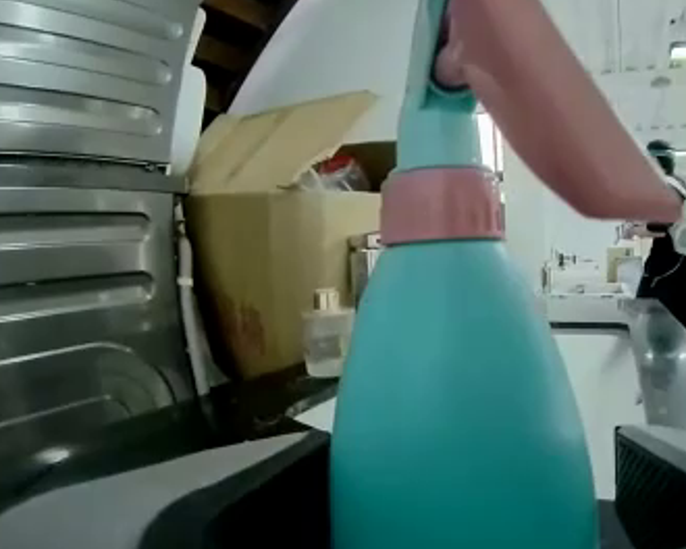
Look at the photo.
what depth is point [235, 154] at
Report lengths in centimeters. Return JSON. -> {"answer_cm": 67}
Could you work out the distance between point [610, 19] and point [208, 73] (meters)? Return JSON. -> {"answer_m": 2.87}
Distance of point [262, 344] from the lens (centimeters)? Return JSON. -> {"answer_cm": 58}
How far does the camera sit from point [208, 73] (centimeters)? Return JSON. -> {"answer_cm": 174}
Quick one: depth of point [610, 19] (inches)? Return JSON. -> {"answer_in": 57}
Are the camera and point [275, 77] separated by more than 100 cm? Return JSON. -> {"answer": true}
